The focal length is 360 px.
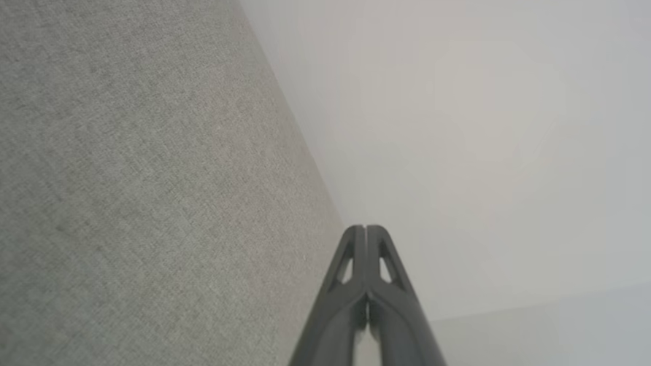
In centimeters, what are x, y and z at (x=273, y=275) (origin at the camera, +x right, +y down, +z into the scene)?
(-3.9, 7.1, 27.4)

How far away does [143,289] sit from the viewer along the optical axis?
178 mm

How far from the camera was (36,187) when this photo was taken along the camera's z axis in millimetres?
151

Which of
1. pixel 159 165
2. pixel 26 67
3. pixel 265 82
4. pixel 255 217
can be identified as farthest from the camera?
pixel 265 82

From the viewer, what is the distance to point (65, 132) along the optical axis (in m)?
0.167

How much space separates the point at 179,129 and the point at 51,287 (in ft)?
0.378

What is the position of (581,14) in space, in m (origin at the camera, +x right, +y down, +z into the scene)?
(0.299, -0.201, 0.387)

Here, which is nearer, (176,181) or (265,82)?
(176,181)

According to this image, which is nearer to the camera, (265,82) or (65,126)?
(65,126)

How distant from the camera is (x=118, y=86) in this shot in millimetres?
200

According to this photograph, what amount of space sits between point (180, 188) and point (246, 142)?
0.097m

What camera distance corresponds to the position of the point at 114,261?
0.556ft

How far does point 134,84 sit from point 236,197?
0.093 metres

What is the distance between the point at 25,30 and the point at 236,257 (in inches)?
6.06

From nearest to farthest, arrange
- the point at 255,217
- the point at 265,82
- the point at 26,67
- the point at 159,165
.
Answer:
the point at 26,67 < the point at 159,165 < the point at 255,217 < the point at 265,82

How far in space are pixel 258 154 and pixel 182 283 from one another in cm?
14.4

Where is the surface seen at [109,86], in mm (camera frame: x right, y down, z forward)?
(-108, -48, 195)

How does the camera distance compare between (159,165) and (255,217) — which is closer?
(159,165)

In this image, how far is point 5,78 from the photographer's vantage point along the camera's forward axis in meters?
0.152

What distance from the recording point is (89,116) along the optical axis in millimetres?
179

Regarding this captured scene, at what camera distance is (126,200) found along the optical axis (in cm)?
18.3

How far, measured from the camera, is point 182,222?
21.0 cm
